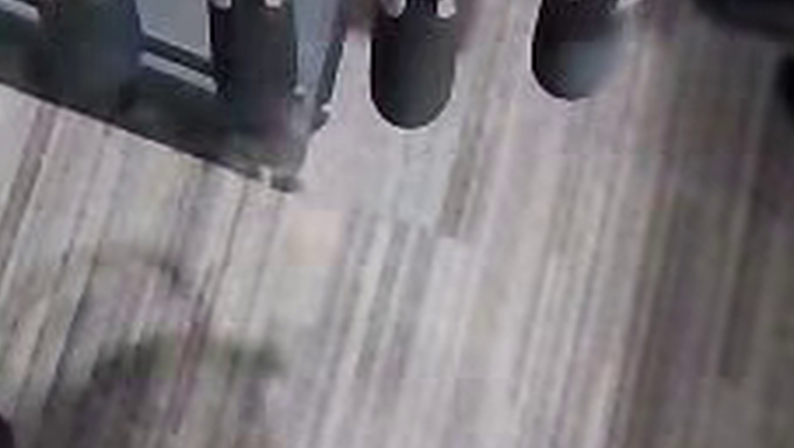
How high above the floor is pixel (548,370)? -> 0 mm.
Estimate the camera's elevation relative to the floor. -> 606 mm.
